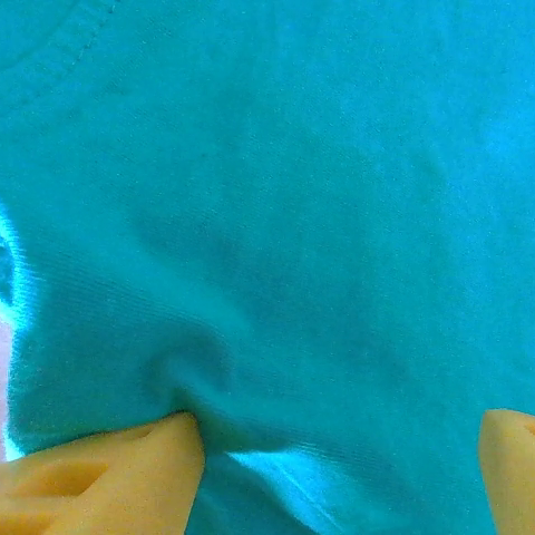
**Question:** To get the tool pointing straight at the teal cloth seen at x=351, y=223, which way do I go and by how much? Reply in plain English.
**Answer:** Move 0.004 m to the right and 0.035 m up.

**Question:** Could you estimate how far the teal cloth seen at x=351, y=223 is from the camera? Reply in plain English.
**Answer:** I'd say 0.108 m.

